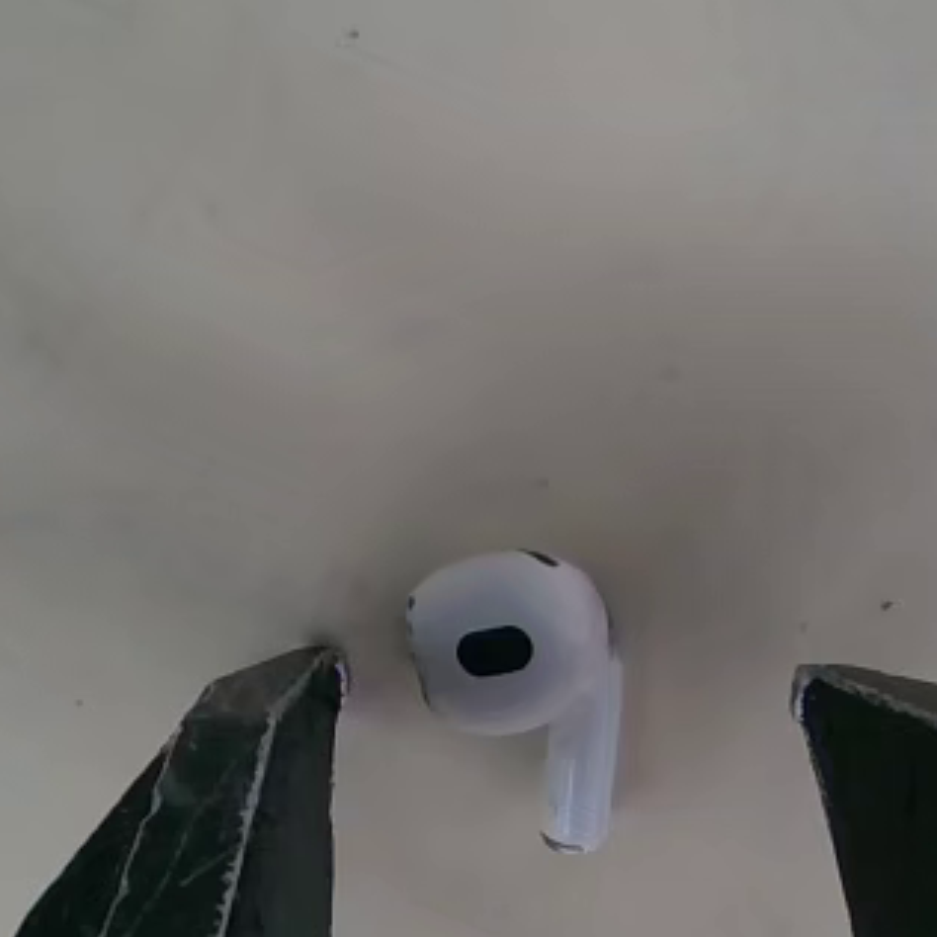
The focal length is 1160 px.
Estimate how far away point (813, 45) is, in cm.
8.6
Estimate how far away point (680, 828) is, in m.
0.108
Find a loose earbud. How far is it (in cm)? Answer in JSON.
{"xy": [508, 650], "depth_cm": 9.8}
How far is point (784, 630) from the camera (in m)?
0.103
